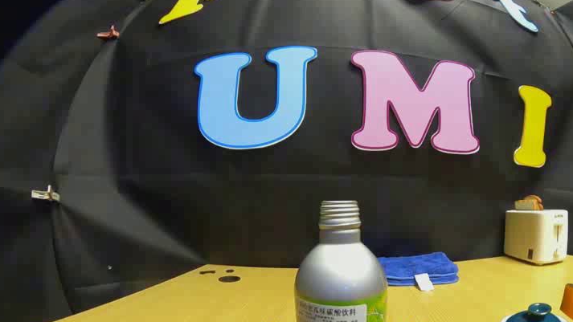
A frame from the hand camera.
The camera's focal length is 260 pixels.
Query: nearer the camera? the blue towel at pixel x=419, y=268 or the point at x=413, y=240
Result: the blue towel at pixel x=419, y=268
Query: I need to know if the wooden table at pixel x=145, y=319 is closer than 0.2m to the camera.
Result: no
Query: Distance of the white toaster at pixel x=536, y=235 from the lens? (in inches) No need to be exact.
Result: about 15in
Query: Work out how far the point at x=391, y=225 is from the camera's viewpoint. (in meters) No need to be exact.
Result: about 0.56m
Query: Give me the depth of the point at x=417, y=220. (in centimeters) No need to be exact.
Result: about 56cm
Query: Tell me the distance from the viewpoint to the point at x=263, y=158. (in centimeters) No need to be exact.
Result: about 62cm
